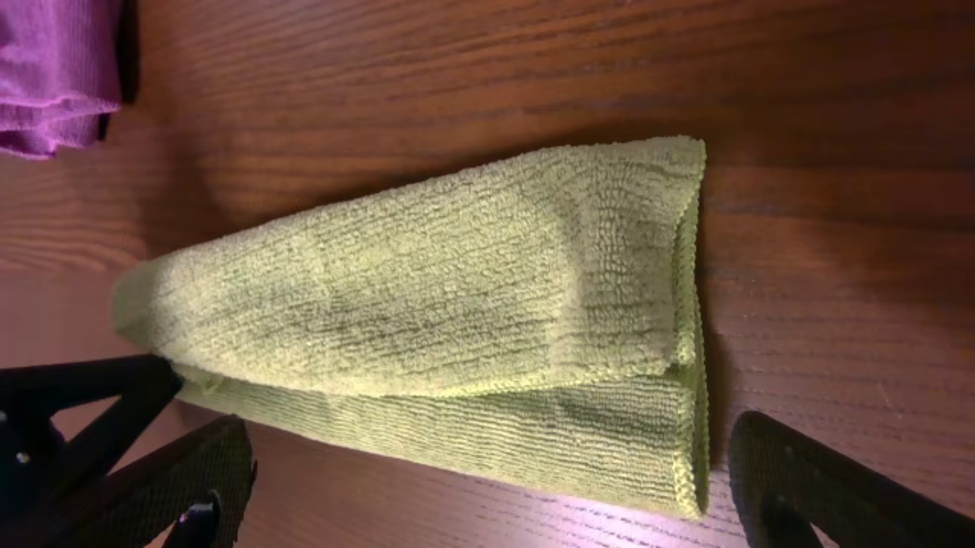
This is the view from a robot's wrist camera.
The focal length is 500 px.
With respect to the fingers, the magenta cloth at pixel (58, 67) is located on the left.
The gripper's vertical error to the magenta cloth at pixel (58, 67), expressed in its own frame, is 2.4 inches up.
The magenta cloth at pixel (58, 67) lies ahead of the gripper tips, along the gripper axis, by 9.9 inches.
